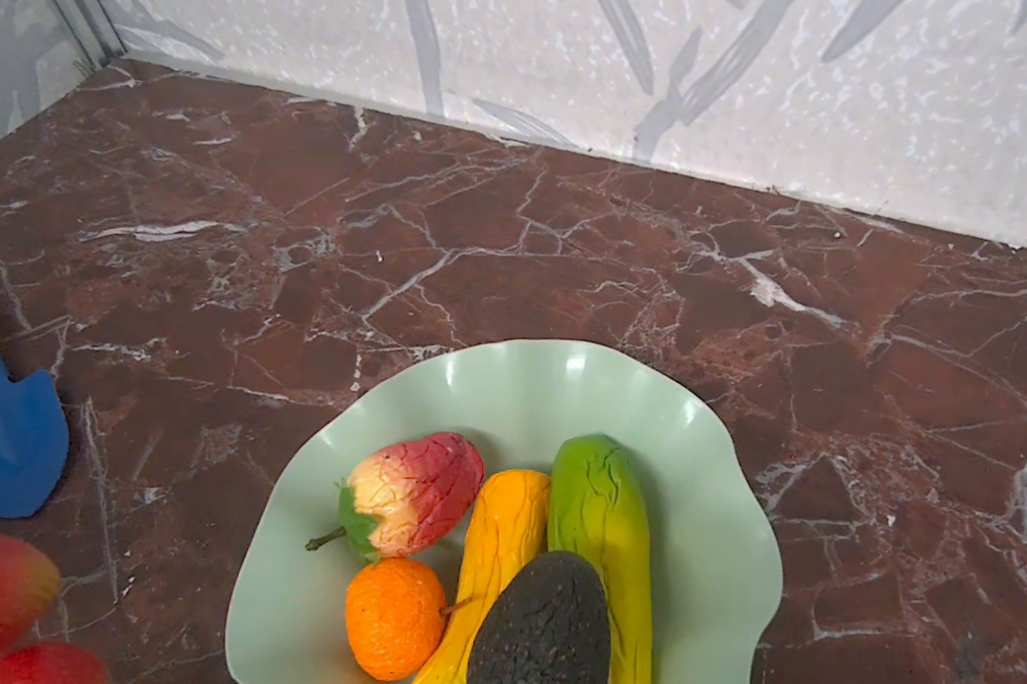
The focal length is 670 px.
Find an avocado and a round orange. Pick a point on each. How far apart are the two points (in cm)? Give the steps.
Avocado: pixel (540, 650), depth: about 24.3 cm
Round orange: pixel (395, 597), depth: about 28.8 cm
Difference across the image: about 6.7 cm
Depth difference = 28.8 - 24.3 = 4.5 cm
Total distance = sqrt(difference across the image^2 + depth difference^2) = sqrt(6.7^2 + 4.5^2) = 8.1 cm
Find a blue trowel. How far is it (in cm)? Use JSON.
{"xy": [7, 441], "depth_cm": 39.3}
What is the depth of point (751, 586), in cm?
28.3
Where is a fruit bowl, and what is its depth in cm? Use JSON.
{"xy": [526, 396], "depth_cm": 35.7}
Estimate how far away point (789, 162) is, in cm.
53.7
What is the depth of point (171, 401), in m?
0.415
